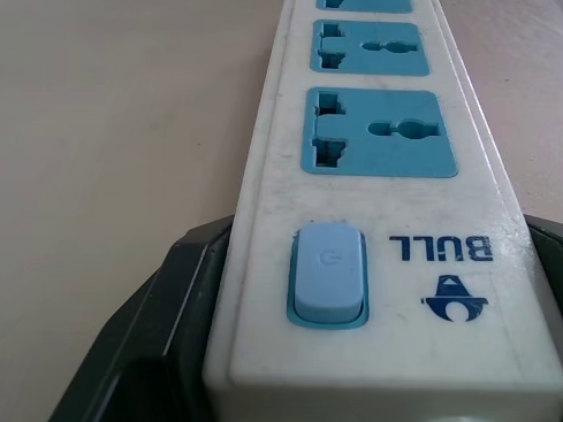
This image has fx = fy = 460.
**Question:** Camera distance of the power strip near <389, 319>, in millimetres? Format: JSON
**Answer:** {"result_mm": 70}

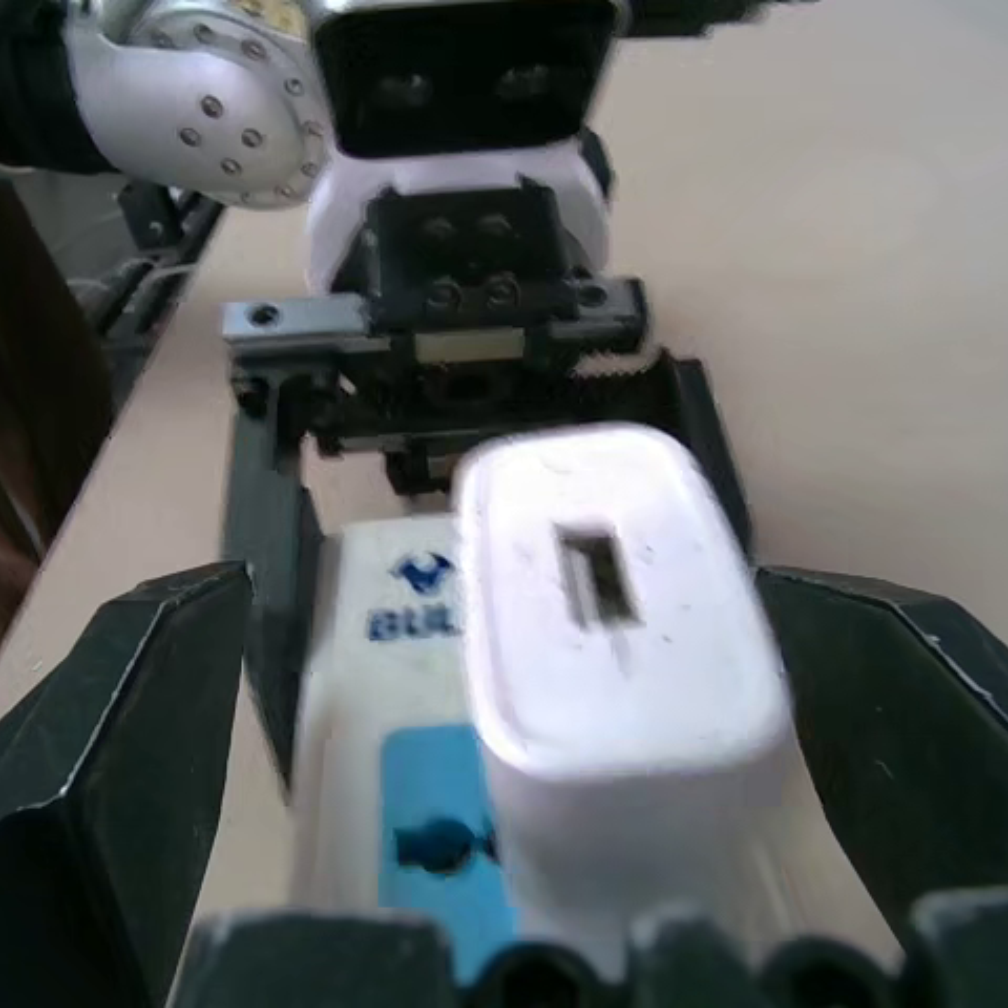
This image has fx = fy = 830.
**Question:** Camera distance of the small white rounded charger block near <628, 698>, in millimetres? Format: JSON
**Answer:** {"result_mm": 70}

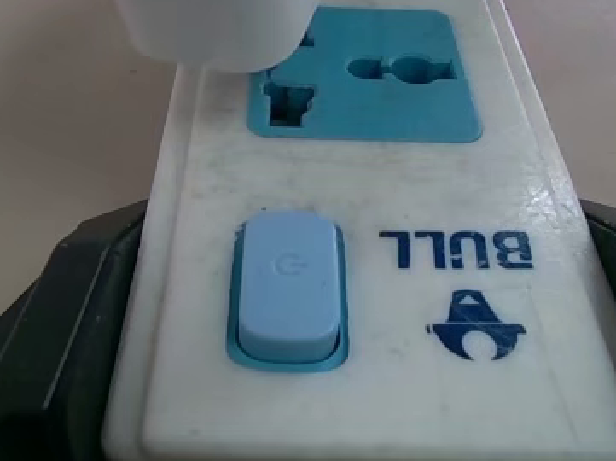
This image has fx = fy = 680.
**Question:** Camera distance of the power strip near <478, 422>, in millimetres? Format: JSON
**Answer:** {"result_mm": 65}

